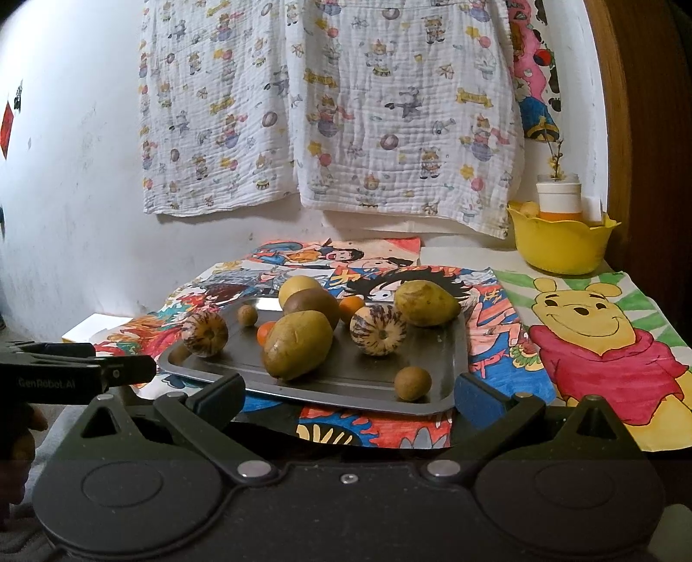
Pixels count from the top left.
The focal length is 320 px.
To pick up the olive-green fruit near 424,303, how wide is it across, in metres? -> roughly 0.065 metres
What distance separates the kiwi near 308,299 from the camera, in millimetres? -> roughly 334 millimetres
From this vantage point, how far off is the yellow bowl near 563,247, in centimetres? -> roughly 42.1 centimetres
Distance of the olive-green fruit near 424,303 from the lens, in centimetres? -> roughly 34.1 centimetres
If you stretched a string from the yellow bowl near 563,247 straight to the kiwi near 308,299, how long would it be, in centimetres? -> roughly 39.4 centimetres
